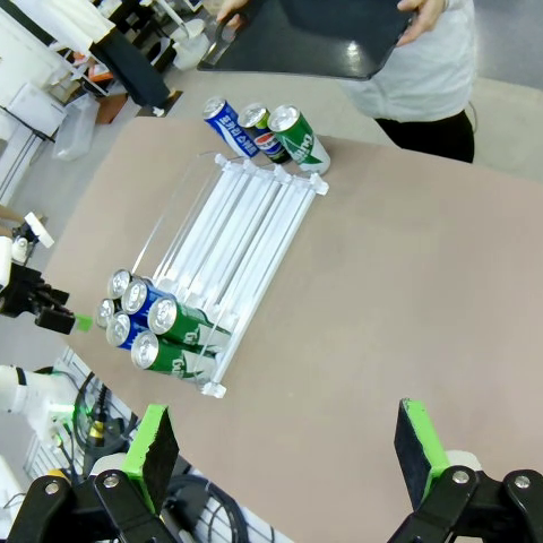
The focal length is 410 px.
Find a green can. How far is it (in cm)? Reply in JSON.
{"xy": [290, 127], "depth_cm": 56.7}
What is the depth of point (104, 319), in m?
0.613
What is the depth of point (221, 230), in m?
0.724
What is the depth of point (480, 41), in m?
1.674
